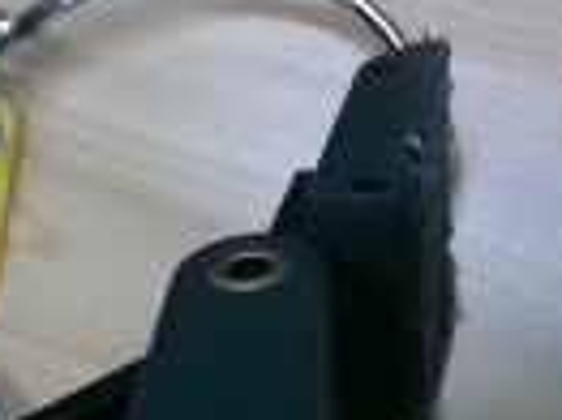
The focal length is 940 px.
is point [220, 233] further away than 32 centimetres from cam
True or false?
False
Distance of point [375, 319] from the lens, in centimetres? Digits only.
7.5
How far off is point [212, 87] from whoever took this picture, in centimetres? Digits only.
16.4
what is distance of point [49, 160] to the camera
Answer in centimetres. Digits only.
16.6
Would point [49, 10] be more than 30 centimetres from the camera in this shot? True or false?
False
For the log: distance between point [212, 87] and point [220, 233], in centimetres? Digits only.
2.8
